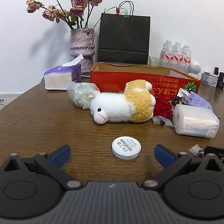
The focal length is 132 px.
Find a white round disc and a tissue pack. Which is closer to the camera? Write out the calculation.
White round disc: at (126, 147), depth ≈ 17.6 cm
Tissue pack: at (62, 77), depth ≈ 38.2 cm
Comparison: 17.6 < 38.2
Closer: white round disc
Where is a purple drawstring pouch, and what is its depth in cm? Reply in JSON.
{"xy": [200, 100], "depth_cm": 29.7}
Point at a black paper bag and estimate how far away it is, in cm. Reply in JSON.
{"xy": [124, 38], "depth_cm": 58.0}
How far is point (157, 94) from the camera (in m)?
0.35
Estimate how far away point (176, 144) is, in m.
0.20
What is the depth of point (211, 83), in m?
0.69
